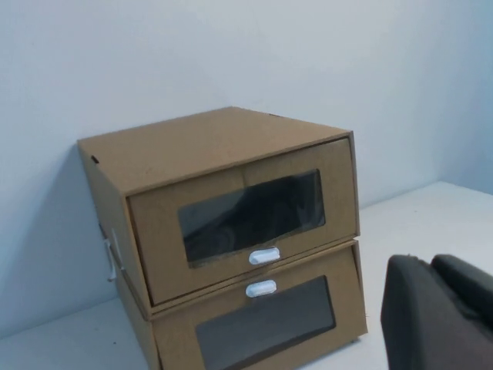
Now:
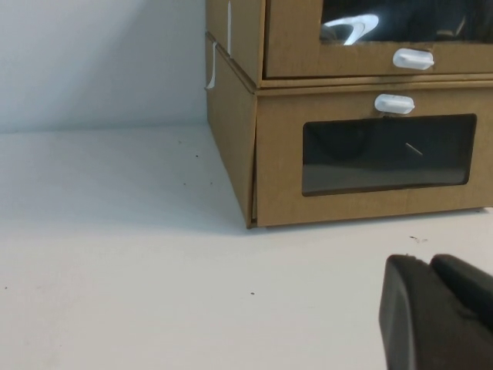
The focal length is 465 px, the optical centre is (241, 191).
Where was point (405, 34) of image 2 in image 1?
[253, 239]
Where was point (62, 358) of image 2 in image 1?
out of view
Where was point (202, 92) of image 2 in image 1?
[108, 272]
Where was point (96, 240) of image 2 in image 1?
out of view
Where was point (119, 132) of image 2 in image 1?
[36, 333]
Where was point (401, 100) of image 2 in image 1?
[265, 284]
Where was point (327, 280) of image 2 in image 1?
out of view
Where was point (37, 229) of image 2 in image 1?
out of view
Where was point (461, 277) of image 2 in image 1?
on the gripper
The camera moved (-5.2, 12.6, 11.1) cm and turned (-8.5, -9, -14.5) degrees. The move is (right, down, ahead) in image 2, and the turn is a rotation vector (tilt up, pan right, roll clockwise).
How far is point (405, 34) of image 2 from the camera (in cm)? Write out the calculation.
In image 1: (253, 239)
Lens distortion: small
Without the rotation = (253, 239) rotated by (8.5, 9, 14.5) degrees = (322, 181)
Shift in y = 181 - 34 = 147 px
Pixels from centre = 181 - 191 = -10 px
Depth = (focal length × move down - pixels from centre × move ahead) / shift = (465 × 12.6 - (-10) × 11.1) / 147 = (5859 - (-111)) / 147 = 5970 / 147 = 40.6 cm
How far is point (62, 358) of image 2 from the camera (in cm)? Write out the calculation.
In image 1: out of view, so can't triangulate
Estimated depth ≈ 31.9 cm
